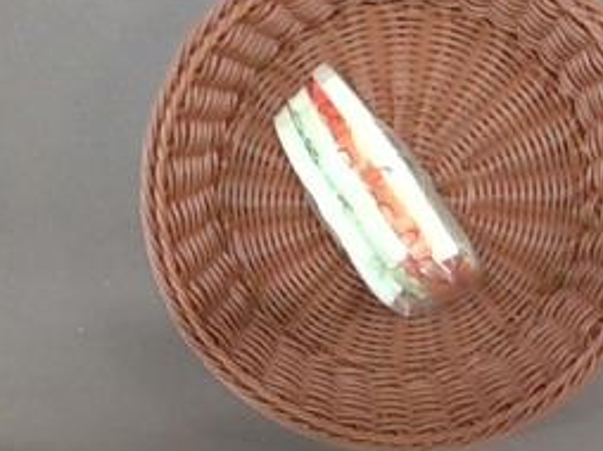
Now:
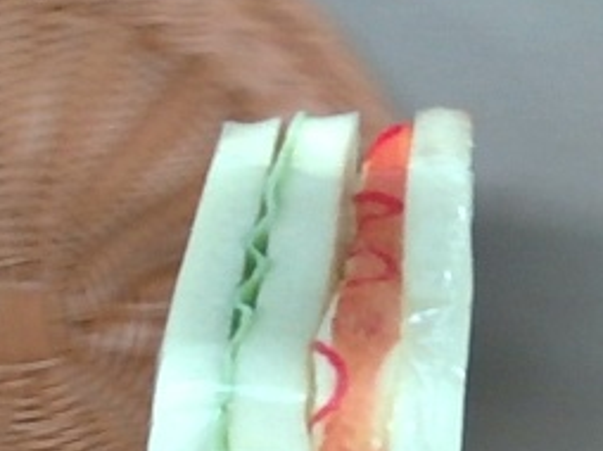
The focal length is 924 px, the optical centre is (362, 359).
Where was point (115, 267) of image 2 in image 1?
[449, 156]
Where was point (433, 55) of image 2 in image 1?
out of view
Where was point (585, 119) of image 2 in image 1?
out of view
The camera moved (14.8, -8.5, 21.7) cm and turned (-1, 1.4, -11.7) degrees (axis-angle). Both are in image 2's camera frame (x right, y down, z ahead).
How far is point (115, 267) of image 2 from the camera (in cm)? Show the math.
Match in image 1: (449, 156)
Lens distortion: small
Corrected for the turn = (449, 156) rotated by (1, -1.4, 11.7) degrees = (468, 159)
Parallax in x = 468 − 115 = 353 px
Pixels from centre = 468 − 362 = 106 px
Depth = (focal length × move right − pixels from centre × move ahead) / parallax = (924 × 14.8 − 106 × 21.7) / 353 = (13675.2 − 2300.2) / 353 = 11375 / 353 = 32.2 cm
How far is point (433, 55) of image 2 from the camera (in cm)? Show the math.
Match in image 1: out of view, so can't triangulate
Estimated depth ≈ 30.7 cm
